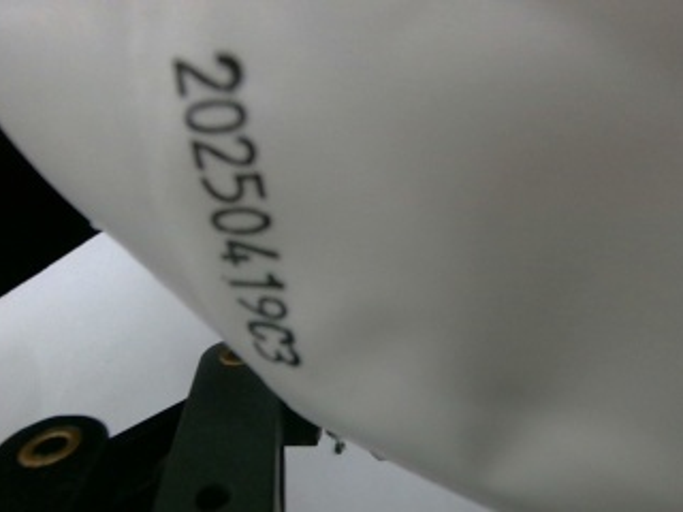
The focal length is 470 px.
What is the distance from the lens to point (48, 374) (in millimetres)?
270

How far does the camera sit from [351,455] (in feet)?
0.553

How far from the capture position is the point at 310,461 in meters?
0.172

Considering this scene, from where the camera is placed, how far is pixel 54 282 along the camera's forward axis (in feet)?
1.131

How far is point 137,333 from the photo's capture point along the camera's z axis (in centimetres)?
26.6

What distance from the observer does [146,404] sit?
0.224 meters

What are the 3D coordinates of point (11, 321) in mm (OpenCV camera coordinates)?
(-228, 45, 328)

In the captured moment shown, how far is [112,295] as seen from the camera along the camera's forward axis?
304 mm

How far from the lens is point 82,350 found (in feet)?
0.896

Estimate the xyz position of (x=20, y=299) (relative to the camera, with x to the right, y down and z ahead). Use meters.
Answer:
(-0.233, 0.032, 0.344)

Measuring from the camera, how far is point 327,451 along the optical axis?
17.3 cm

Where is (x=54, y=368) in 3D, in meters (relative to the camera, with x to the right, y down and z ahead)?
(-0.165, 0.064, 0.272)
